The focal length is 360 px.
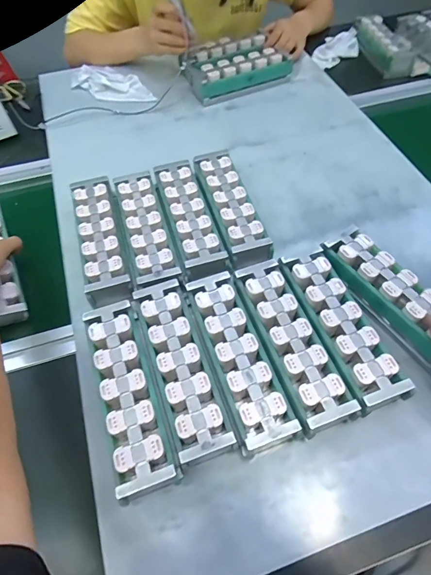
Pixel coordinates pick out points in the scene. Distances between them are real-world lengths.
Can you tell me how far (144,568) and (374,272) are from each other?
376 millimetres

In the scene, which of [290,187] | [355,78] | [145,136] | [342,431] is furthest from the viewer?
[355,78]

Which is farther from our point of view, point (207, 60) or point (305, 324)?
point (207, 60)

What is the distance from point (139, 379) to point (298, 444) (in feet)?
0.56

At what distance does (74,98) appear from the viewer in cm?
70.7

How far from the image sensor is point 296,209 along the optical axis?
0.53 metres

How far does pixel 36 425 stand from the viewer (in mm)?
458

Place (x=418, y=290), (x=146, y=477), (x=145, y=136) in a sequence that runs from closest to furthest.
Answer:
(x=146, y=477) → (x=418, y=290) → (x=145, y=136)

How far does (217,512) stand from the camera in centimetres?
34.0

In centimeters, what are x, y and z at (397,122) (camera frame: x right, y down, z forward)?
(57.7, -52.3, 113.6)

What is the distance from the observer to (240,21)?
848 mm

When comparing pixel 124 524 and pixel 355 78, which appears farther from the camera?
pixel 355 78

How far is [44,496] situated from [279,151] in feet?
1.99

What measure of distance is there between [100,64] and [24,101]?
0.18 m

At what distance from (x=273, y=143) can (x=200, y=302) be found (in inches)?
14.87

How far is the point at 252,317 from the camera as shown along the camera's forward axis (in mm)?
404

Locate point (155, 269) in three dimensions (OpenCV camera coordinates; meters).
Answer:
(-0.072, -0.022, 0.428)

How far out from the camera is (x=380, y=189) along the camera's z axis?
554 millimetres

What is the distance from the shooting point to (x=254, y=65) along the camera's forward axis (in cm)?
68.3

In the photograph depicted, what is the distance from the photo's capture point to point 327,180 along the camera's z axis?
570mm

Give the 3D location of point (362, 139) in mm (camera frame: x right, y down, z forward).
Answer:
(255, -256, 622)

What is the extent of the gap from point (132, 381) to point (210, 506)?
0.14 metres

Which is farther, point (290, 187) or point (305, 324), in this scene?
point (290, 187)
